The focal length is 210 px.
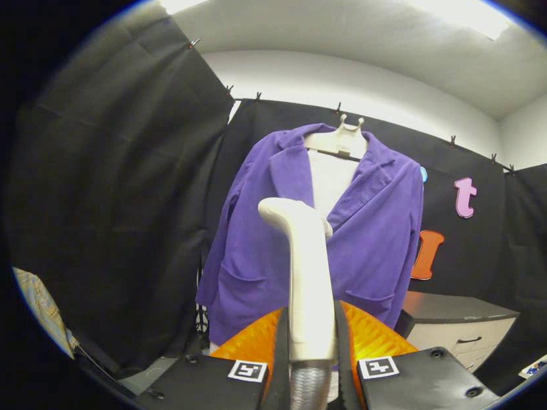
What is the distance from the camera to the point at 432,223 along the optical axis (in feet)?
3.105

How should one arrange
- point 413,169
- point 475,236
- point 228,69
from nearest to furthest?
point 413,169 < point 475,236 < point 228,69

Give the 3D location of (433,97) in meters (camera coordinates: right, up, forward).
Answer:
(1.678, 1.458, 1.614)

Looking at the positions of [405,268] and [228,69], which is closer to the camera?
[405,268]

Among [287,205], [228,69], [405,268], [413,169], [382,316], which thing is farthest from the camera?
[228,69]

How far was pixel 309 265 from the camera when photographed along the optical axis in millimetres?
133

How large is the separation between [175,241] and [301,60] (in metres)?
2.472

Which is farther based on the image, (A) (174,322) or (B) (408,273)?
(A) (174,322)

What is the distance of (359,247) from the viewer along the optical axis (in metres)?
0.388

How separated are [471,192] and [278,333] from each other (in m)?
1.467

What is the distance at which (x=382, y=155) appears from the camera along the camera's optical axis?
444 mm

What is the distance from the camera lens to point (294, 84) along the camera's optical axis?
1895 mm

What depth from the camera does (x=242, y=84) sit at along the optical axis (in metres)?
2.009

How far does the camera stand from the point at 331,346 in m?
0.084

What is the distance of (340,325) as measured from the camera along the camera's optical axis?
0.093 meters

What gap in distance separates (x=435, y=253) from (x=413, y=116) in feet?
5.214

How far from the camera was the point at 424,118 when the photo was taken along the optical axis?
1.587 m

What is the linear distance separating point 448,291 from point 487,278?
0.330m

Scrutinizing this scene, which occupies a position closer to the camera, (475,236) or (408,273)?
(408,273)

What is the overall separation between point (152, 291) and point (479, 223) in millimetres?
1901

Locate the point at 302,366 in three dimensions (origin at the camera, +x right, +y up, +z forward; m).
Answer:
(0.009, -0.090, 0.076)

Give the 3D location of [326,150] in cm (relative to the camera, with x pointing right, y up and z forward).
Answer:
(12.3, 15.1, 49.2)

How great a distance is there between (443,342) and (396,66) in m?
2.846
